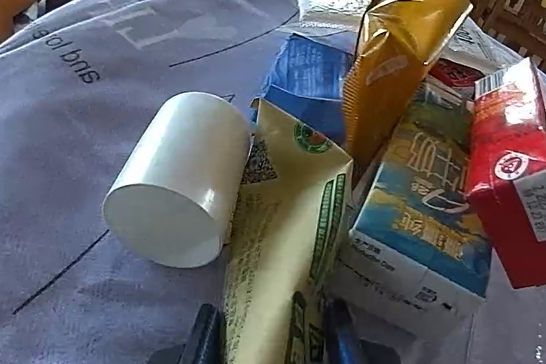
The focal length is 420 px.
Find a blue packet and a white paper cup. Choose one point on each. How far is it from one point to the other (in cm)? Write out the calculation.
Blue packet: at (303, 74), depth ≈ 18.8 cm
White paper cup: at (179, 182), depth ≈ 11.8 cm
Difference across the image ≈ 7.0 cm
Depth difference = 18.8 - 11.8 = 7.0 cm
Straight-line distance = sqrt(difference across the image^2 + depth difference^2) = sqrt(7.0^2 + 7.0^2) = 9.9 cm
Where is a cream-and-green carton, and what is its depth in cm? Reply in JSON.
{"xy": [283, 275], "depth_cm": 10.4}
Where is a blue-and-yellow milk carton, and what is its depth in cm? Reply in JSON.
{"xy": [417, 222], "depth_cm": 12.3}
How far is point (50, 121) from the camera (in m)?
0.173
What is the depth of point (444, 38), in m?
0.172
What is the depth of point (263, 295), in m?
0.102
